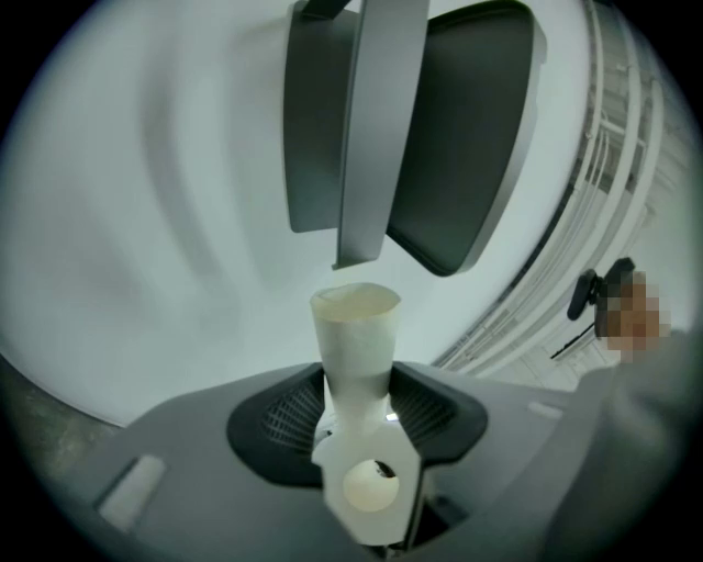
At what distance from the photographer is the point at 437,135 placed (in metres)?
0.072

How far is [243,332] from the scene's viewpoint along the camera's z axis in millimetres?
161

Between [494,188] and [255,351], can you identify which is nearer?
[494,188]

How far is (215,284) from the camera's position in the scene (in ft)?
0.381

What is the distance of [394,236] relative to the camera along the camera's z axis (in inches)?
5.16

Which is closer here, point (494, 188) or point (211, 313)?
point (494, 188)

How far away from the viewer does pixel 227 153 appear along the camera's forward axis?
2.76 inches

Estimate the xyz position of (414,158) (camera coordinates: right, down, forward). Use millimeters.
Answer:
(42, -83, 93)

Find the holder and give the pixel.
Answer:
(423,132)

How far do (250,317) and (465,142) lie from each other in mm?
218

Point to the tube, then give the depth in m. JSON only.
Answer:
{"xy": [355, 336], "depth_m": 0.079}

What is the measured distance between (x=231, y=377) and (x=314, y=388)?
8.36 inches

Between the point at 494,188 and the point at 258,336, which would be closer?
the point at 494,188

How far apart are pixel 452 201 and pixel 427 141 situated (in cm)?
4.3

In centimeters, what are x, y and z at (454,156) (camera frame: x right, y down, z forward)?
(5.5, -6.8, 7.0)

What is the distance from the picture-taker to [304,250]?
5.20 inches

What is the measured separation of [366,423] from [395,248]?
0.159 m

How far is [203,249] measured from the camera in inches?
3.82

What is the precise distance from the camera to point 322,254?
0.459 feet
